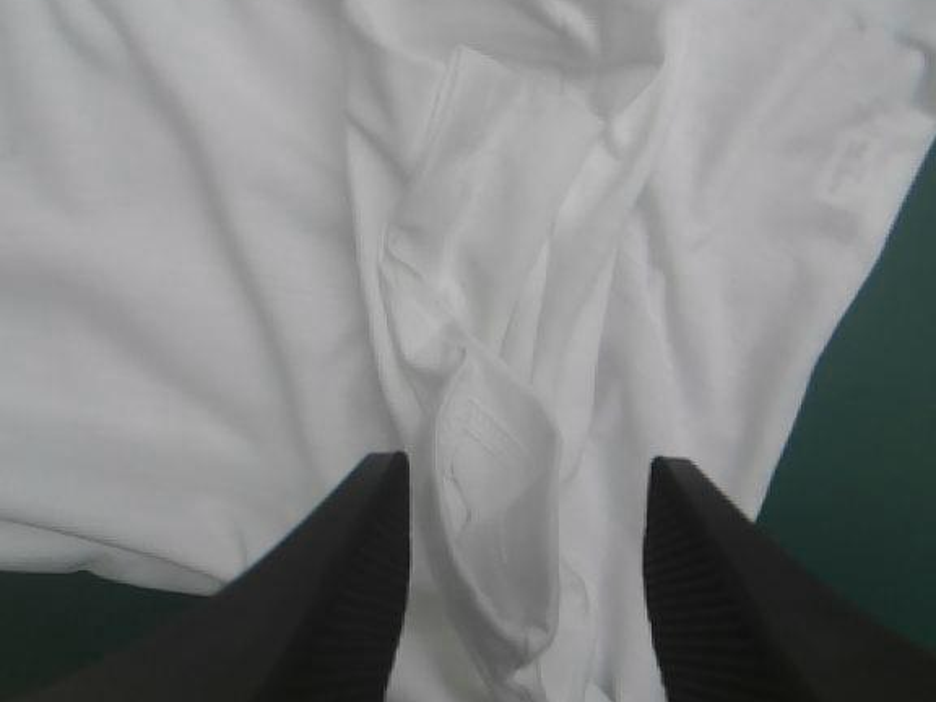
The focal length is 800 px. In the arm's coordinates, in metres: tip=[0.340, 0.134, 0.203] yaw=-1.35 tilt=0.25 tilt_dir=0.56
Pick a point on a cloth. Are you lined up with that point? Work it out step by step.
Cloth: at (525, 218)
Spot straight below the gripper: (554, 367)
Error right in the image ≈ -0.009 m
Error up in the image ≈ 0.042 m
Image right, in the arm's axes = (cos(yaw), sin(yaw)) = (cos(-1.35), sin(-1.35)) = (0.219, -0.976)
Image up, in the arm's axes = (-sin(yaw), cos(yaw)) = (0.976, 0.219)
Move = error right × image right + error up × image up = -0.009 × (0.219, -0.976) + 0.042 × (0.976, 0.219) = (0.039, 0.018) m
New position = tip + move = (0.340, 0.134) + (0.039, 0.018) = (0.379, 0.152) m
Distance to move = √(0.039² + 0.018²) = 0.043 m
Lined up (within 0.02 m)? 0.043 ≥ 0.02, so no
